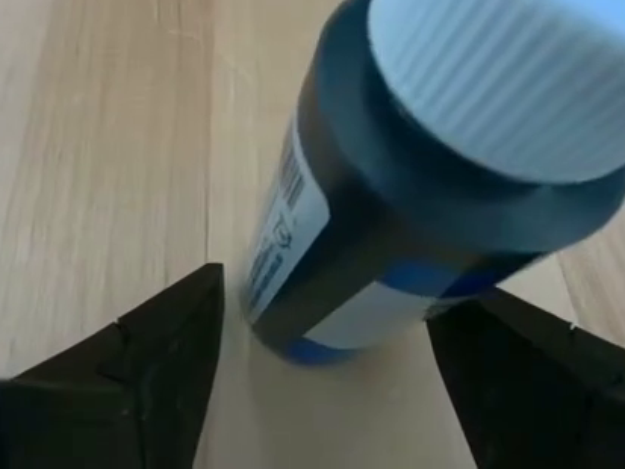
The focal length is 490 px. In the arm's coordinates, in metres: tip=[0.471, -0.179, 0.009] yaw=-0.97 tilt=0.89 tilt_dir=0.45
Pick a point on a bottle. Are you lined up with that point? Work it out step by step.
Bottle: at (541, 44)
Spot straight below the gripper: (302, 304)
Error right in the picture ≈ -0.006 m, after correcting for the viewing angle (in raw pixels, the point is right of the landing spot)
Error up in the picture ≈ -0.013 m, after correcting for the viewing angle (in raw pixels, the point is above the landing spot)
Picture right, in the arm's axes = (cos(yaw), sin(yaw)) = (cos(-0.97), sin(-0.97)) = (0.565, -0.825)
Picture up, in the arm's axes = (-sin(yaw), cos(yaw)) = (0.825, 0.565)
Move = error right × picture right + error up × picture up = -0.006 × (0.565, -0.825) + (-0.013) × (0.825, 0.565) = (-0.014, -0.002) m
Target = tip + move = (0.471, -0.179) + (-0.014, -0.002) = (0.457, -0.181) m
Length of the move = √((-0.014)² + (-0.002)²) = 0.014 m
Lined up (within 0.02 m)? 0.014 < 0.02, so yes
